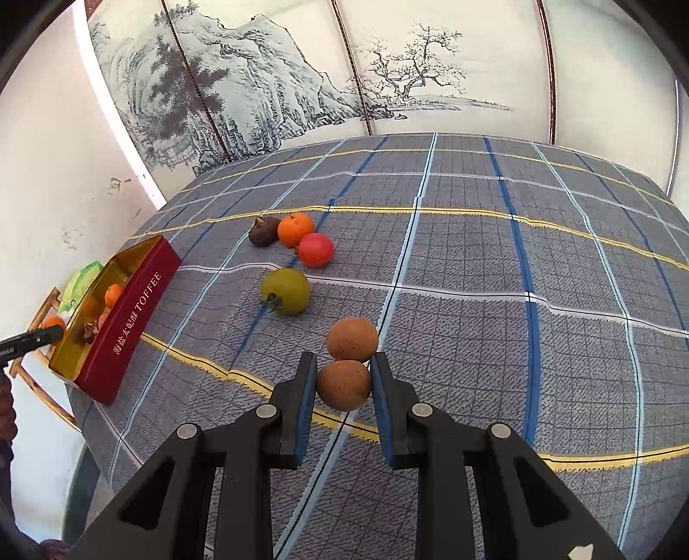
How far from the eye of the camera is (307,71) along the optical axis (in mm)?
516

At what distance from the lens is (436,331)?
0.167 metres

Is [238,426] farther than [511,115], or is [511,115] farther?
[511,115]

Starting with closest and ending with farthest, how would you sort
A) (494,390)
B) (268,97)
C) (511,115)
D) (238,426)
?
(238,426), (494,390), (511,115), (268,97)

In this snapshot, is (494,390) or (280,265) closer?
(494,390)

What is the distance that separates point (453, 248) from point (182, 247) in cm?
38.5

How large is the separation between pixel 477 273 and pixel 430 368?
89 mm

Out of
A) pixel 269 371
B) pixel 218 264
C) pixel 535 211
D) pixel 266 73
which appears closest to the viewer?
pixel 269 371

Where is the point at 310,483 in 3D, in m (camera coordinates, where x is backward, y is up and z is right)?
(-0.119, -0.106, -0.018)

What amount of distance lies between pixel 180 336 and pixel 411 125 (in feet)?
2.206

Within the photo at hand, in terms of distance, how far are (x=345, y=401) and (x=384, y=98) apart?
2.290 feet

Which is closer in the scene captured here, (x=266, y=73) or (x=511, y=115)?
(x=511, y=115)

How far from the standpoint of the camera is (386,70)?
47.3 centimetres

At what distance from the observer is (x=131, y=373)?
208mm

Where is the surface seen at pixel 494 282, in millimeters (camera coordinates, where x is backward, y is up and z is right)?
(-179, 8, 115)

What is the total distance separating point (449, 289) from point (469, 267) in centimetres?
3.0

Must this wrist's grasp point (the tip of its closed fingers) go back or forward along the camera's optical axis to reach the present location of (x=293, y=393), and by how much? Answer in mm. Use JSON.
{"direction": "back", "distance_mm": 39}

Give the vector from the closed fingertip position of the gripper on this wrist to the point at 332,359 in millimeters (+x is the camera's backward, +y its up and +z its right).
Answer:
(-43, -8, -8)

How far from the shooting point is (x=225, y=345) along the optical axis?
19.6 centimetres

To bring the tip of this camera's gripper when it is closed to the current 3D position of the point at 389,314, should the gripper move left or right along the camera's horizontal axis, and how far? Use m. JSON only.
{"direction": "right", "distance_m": 0.032}

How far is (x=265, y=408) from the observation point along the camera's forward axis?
3.14 inches

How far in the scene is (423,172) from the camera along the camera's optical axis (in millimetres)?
331

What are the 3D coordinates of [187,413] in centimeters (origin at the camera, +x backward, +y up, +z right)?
(-15.9, -9.0, -11.6)

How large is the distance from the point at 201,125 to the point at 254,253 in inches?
30.09

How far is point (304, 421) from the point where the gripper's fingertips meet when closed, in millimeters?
51

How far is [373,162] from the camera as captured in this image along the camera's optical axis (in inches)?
15.47

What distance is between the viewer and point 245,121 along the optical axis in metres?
0.658
